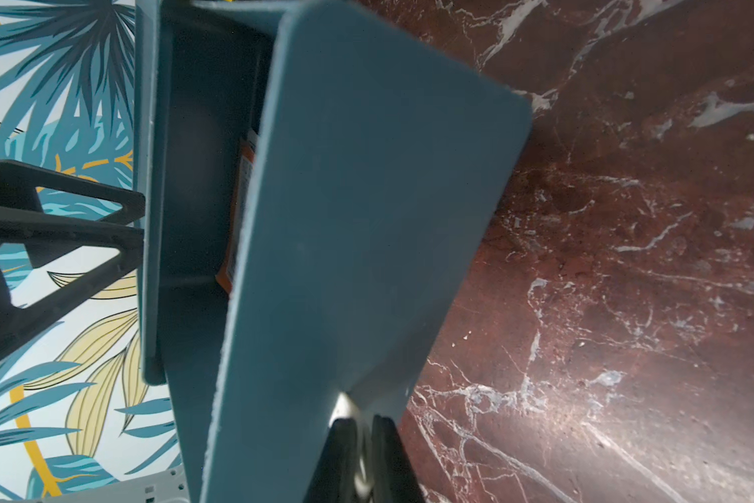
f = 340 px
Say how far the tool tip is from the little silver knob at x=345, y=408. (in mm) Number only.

8

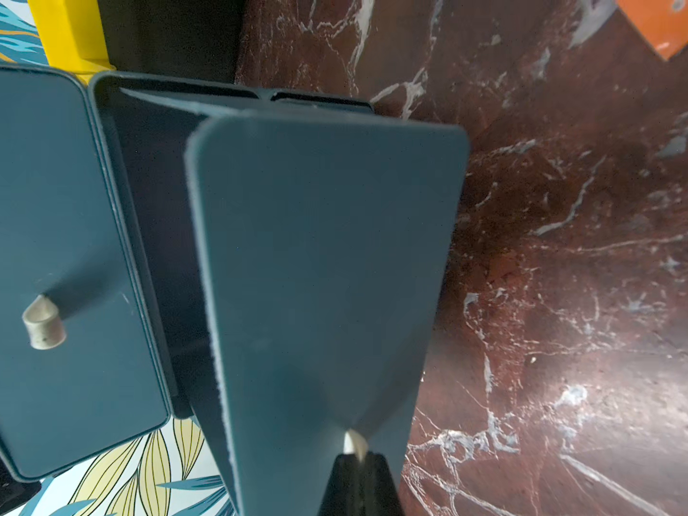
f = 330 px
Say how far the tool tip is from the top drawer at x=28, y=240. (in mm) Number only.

162

